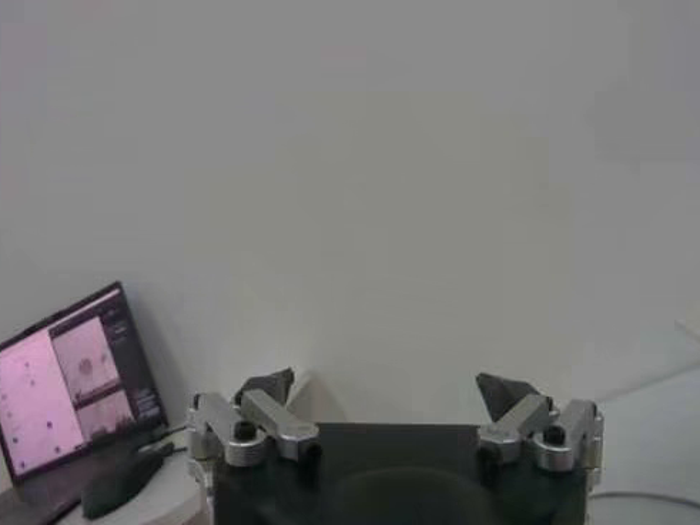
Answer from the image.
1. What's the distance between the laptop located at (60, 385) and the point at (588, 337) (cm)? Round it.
~87 centimetres
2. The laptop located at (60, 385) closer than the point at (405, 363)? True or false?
False
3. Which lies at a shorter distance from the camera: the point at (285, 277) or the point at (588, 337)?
The point at (588, 337)
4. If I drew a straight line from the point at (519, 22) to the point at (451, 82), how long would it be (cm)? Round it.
~11 centimetres
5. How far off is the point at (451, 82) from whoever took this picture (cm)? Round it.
~63 centimetres
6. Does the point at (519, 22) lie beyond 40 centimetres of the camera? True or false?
True
